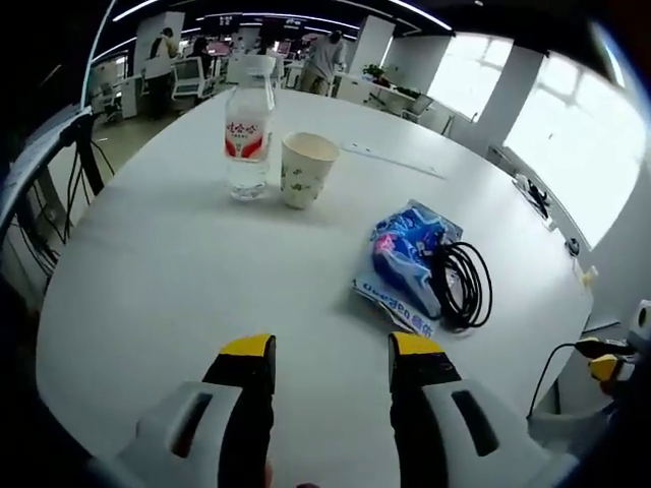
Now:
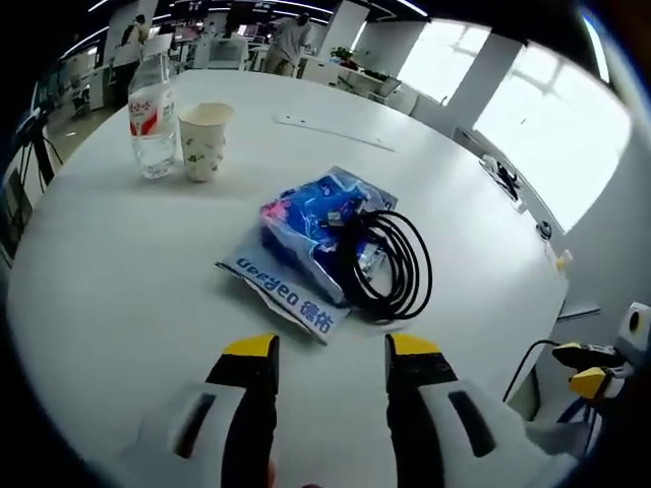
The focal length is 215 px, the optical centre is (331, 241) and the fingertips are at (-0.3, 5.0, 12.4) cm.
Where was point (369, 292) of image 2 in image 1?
[454, 307]
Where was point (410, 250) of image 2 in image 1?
[475, 273]
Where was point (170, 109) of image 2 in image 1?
[271, 135]
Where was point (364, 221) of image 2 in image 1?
[447, 251]
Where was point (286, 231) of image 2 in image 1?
[400, 260]
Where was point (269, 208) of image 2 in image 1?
[383, 241]
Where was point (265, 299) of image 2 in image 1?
[391, 315]
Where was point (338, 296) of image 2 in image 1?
[435, 311]
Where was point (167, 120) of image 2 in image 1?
[268, 146]
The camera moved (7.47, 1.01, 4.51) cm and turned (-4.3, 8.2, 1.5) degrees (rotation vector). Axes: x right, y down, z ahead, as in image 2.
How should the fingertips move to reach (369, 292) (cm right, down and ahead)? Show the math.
In image 1: (454, 307)
Lens distortion: too large to triangulate
Estimated depth ≈ 18.9 cm
Right of the camera = (x - centre x) * depth / focal length = (369 - 331) * 18.9 / 215 = 3.3 cm
Down from the camera = (y - centre y) * depth / focal length = (292 - 241) * 18.9 / 215 = 4.5 cm
From the fingertips = (right, down, depth) - fingertips = (3.3, 4.5, 18.9) - (-0.3, 5.0, 12.4) = (3.6, -0.5, 6.5) cm
Between the fingers? no
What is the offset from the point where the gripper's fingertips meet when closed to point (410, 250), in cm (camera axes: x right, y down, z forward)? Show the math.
In image 1: (475, 273)
Lens distortion: too large to triangulate
Estimated depth ≈ 23.2 cm
Right of the camera ≈ 8.9 cm
Down from the camera ≈ 1.0 cm
From the fingertips = (right, down, depth) - fingertips = (8.9, 1.0, 23.2) - (-0.3, 5.0, 12.4) = (9.2, -4.0, 10.8) cm
Between the fingers? no
